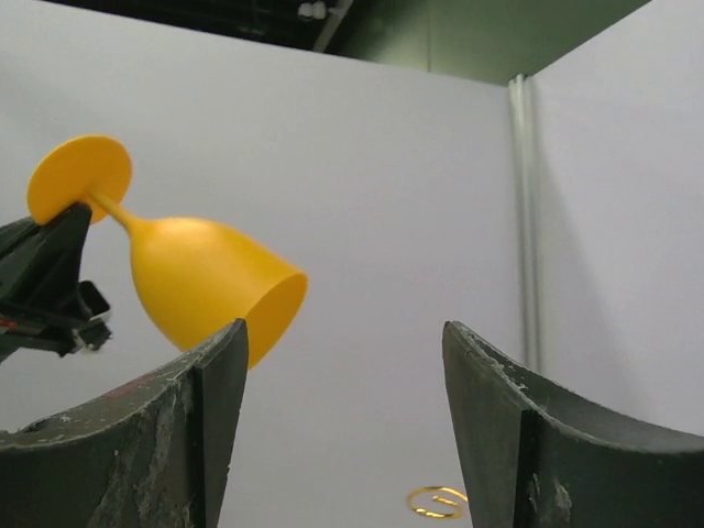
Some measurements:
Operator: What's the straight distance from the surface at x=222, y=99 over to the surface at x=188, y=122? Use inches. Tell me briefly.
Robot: The Euclidean distance from the surface at x=222, y=99 to the surface at x=188, y=122 measures 2.6 inches.
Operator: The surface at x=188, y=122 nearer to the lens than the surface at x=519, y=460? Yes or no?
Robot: No
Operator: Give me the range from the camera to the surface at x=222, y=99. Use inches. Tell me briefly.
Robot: Measured from the camera, the surface at x=222, y=99 is 29.3 inches away.
